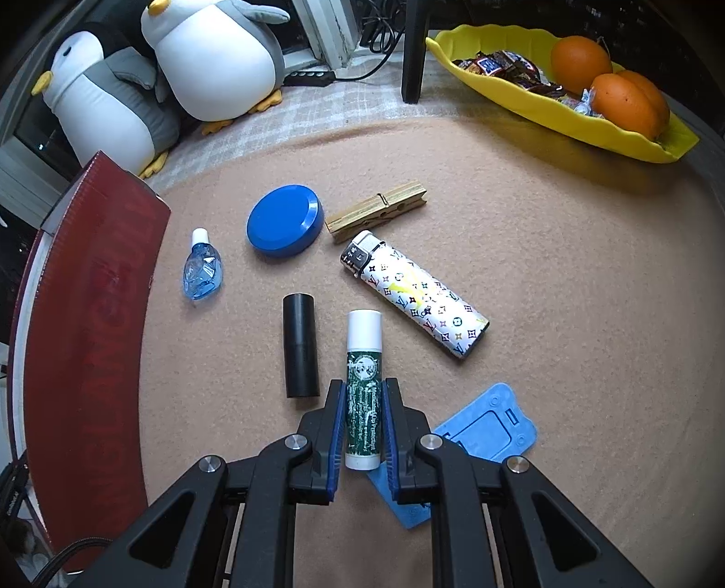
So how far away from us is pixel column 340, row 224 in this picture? around 15.4 cm
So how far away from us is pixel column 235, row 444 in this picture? around 13.4 cm
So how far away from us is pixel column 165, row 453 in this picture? around 13.9 cm
